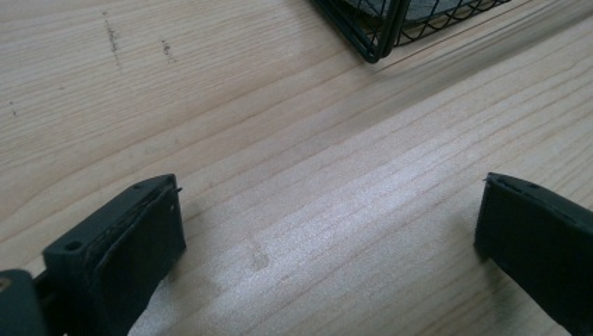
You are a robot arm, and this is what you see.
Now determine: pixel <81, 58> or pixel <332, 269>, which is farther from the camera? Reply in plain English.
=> Pixel <81, 58> is the farther one.
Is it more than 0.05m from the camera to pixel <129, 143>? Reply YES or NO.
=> YES
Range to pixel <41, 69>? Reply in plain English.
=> 0.130m or so.
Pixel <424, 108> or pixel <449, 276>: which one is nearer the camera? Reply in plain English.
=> Should be pixel <449, 276>.
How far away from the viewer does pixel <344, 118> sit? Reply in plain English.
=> Looks like 0.118m.
